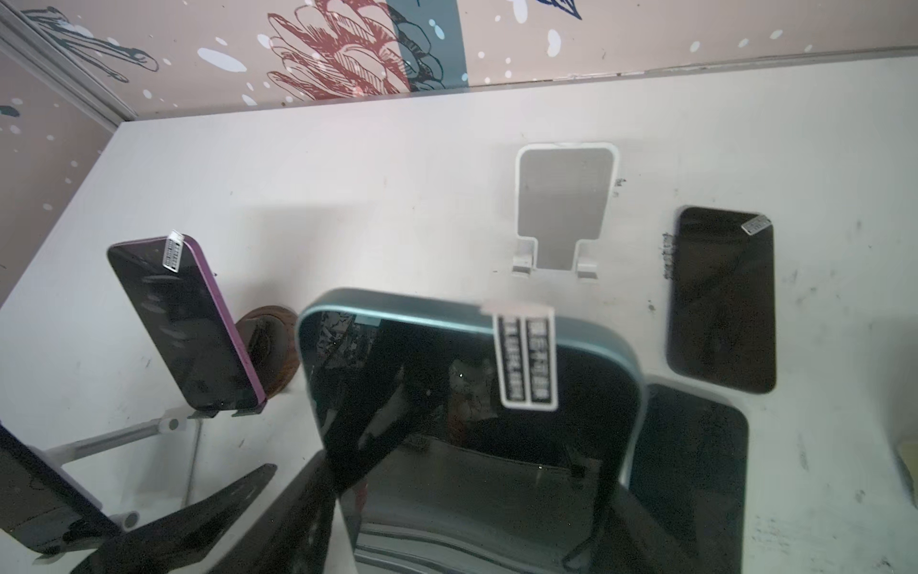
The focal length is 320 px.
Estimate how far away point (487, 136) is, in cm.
39.1
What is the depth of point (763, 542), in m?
0.21
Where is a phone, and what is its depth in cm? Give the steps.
Pixel: (177, 302)
Opposite edges: (147, 239), (232, 409)
Span in the image = sqrt((232 - 147)^2 + (409 - 239)^2) = 190 px
Actual span ≈ 14.4 cm
Depth = focal length * actual span / span in the image = 320 * 14.4 / 190 = 24.3 cm
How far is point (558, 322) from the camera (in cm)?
5.9
